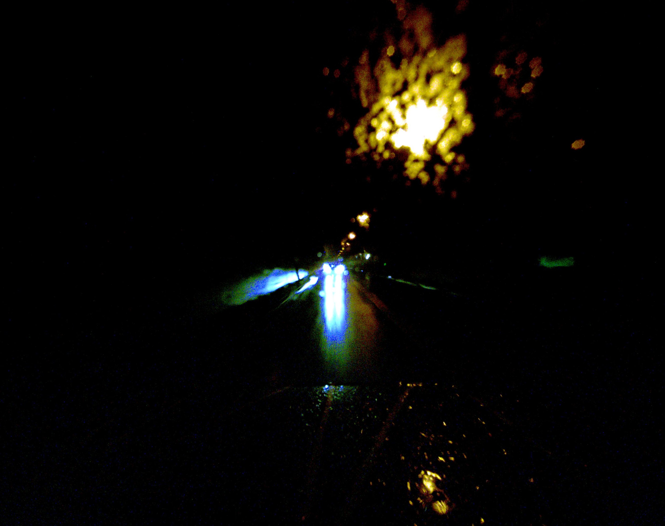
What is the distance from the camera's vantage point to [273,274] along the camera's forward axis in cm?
1329

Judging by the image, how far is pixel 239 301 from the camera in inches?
326

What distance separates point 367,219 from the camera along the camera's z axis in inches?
662

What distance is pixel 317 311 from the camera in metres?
8.28

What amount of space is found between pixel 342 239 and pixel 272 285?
845 inches

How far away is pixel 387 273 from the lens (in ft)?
102

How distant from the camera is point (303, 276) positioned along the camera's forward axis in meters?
24.4

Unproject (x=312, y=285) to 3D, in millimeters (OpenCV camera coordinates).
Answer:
(-1726, 1579, 18580)

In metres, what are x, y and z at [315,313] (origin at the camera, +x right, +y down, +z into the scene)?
(-0.63, 1.65, 8.10)

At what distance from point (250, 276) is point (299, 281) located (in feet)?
35.7

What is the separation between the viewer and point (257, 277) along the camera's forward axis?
1072cm

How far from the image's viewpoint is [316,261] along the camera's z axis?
45.6 metres

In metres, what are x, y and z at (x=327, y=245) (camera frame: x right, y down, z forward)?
(-1.10, -3.74, 42.92)

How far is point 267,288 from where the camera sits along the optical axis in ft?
38.8
